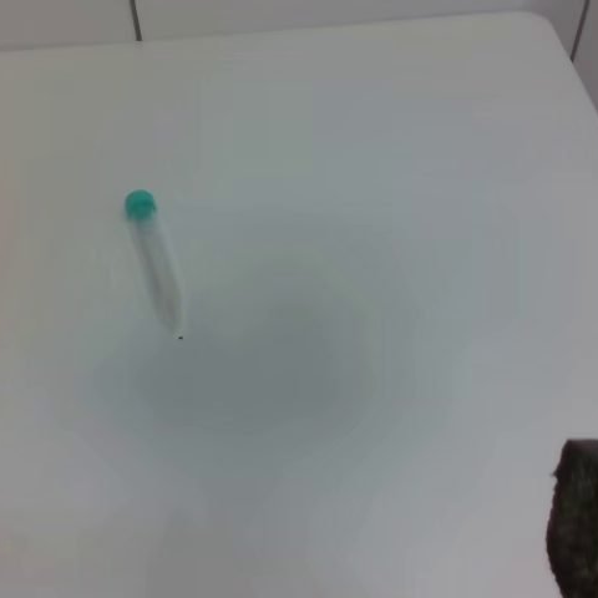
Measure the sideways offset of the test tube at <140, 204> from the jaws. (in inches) left 2.2
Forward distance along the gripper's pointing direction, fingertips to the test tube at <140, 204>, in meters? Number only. 0.408
